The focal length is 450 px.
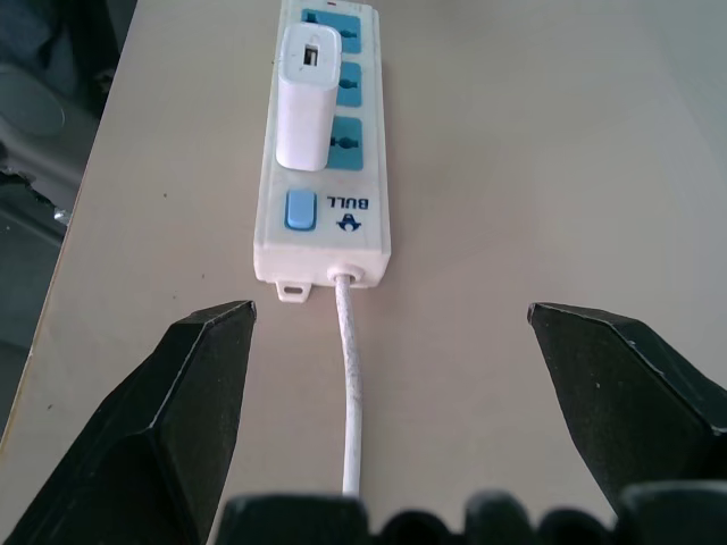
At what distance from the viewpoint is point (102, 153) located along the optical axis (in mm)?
228

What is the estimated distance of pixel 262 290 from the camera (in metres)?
0.215

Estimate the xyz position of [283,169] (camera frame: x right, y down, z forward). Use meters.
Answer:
(-0.032, -0.044, 0.192)

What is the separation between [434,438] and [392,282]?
7.8 cm

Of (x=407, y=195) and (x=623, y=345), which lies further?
(x=407, y=195)

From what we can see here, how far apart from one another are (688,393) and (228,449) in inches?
2.94

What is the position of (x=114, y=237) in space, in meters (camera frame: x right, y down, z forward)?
(-0.115, -0.016, 0.210)

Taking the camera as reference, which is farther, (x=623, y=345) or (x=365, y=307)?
(x=365, y=307)

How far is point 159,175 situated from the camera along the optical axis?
229 millimetres

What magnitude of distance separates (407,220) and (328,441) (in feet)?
0.409

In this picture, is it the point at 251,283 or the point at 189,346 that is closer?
the point at 189,346

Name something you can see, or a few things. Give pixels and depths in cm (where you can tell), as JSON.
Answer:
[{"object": "blue switch", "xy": [300, 209], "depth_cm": 18.2}, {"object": "thin white cord", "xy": [350, 391]}]

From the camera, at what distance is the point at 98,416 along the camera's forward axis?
0.060 metres

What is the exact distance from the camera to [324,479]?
0.589ft

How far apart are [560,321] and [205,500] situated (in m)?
0.073

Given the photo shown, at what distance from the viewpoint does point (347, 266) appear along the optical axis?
18.8 centimetres

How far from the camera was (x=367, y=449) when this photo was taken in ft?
0.618

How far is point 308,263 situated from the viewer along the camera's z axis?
184 millimetres
